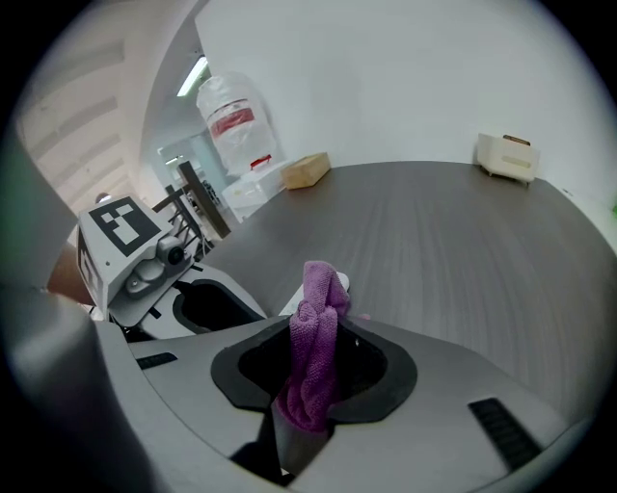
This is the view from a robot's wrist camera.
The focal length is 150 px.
- checking depth order, the spot at <392, 260> or the spot at <206, 176> nearer the camera?
- the spot at <392, 260>
- How long would a straight line from the spot at <332, 332> to the spot at <392, 260> be?
- 0.132 meters
- Depth to the spot at <332, 332>, please.
- 0.085 meters
- ok so the spot at <332, 299> and the spot at <260, 186>, which one is further away from the camera in this shot
- the spot at <260, 186>
- Of the spot at <236, 278> and the spot at <226, 139>, which is a longer way from the camera?
- the spot at <226, 139>
